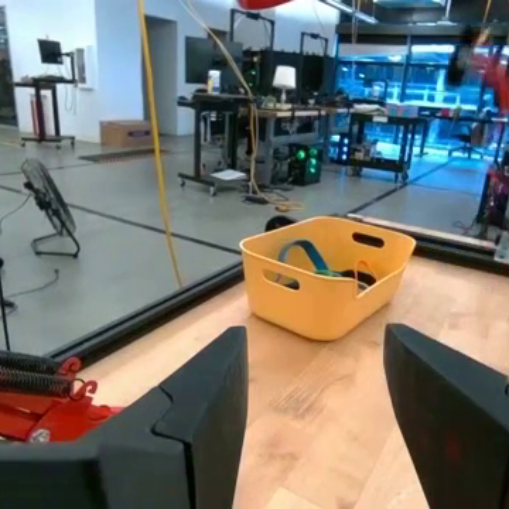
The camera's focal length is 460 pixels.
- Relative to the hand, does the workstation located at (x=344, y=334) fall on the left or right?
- Easy: right.
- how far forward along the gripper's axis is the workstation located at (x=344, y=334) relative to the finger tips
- Roughly 32.1cm.
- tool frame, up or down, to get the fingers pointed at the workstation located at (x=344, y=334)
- You'd move down.
